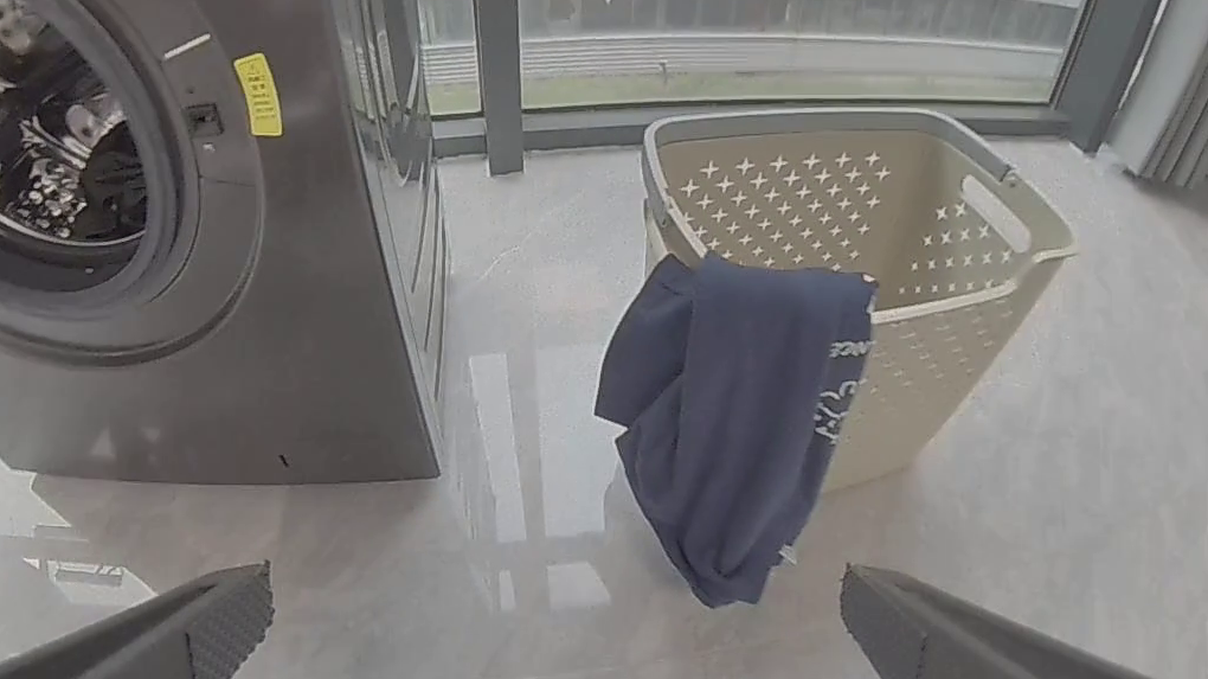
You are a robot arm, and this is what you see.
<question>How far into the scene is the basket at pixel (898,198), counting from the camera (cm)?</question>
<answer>66.0 centimeters</answer>
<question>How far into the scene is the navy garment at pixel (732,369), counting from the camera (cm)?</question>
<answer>40.9 centimeters</answer>
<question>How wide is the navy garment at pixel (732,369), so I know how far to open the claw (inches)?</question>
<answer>8.0 inches</answer>
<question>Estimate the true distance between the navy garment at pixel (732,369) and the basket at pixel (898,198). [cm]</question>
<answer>41.1 centimeters</answer>
